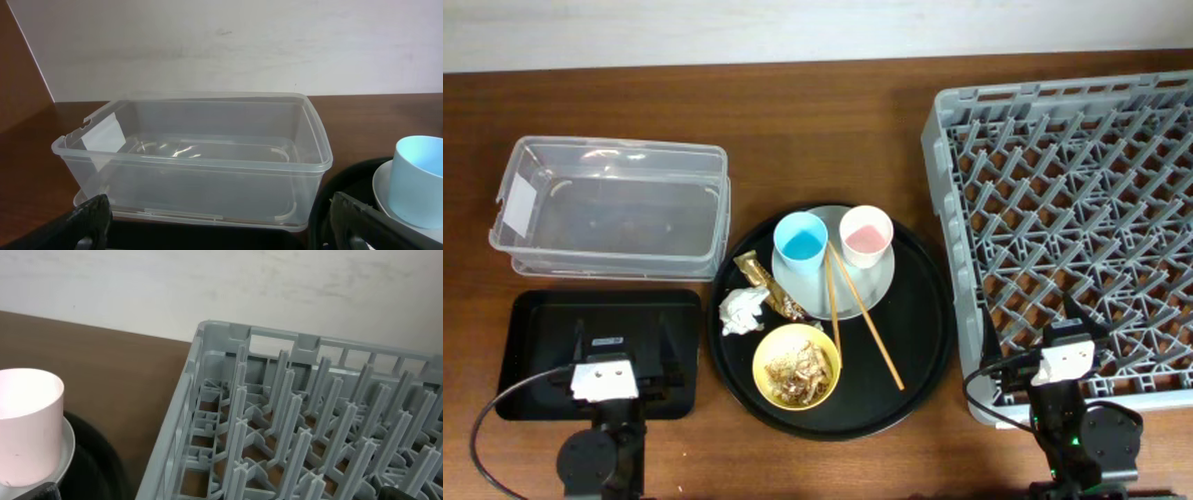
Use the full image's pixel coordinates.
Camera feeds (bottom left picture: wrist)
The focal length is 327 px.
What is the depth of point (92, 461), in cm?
32.0
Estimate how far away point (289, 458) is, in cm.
28.5
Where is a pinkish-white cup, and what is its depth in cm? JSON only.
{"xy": [12, 423], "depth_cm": 24.1}
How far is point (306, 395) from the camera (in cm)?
45.9
